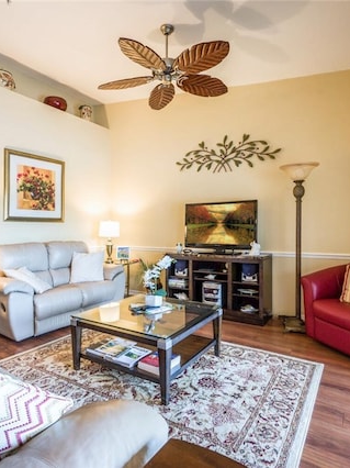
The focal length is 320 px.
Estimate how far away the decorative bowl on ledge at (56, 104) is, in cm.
452.3
